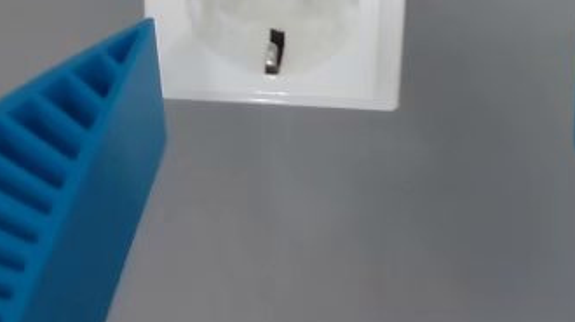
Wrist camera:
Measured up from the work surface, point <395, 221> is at 0 millimetres.
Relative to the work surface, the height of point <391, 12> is 48 millimetres.
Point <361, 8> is 49 millimetres above the work surface.
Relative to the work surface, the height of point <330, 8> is 38 millimetres.
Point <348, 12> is 45 millimetres above the work surface.
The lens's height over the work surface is 274 millimetres.
